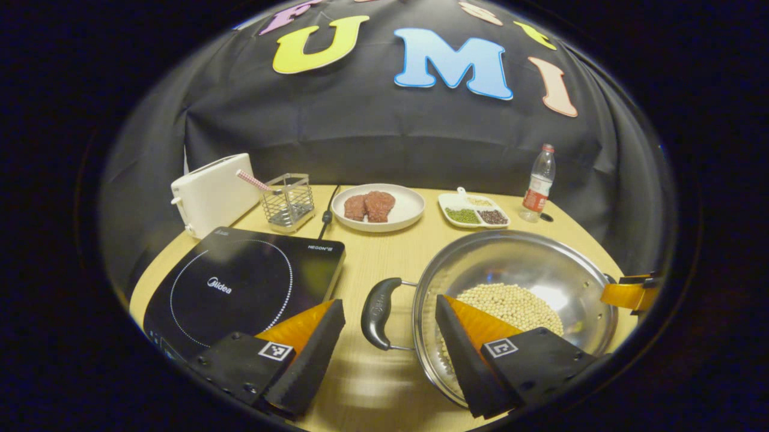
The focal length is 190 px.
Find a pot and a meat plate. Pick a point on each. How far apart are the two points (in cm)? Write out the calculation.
Pot: at (511, 257), depth ≈ 22.5 cm
Meat plate: at (407, 212), depth ≈ 43.4 cm
Offset across the image ≈ 15.2 cm
Depth offset = 43.4 - 22.5 = 20.9 cm
Straight-line distance = sqrt(offset across the image^2 + depth offset^2) = sqrt(15.2^2 + 20.9^2) = 25.8 cm
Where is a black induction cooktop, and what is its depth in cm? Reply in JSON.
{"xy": [252, 276], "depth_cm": 18.6}
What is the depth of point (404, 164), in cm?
53.7
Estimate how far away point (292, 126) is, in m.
0.485
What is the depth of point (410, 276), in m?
0.270
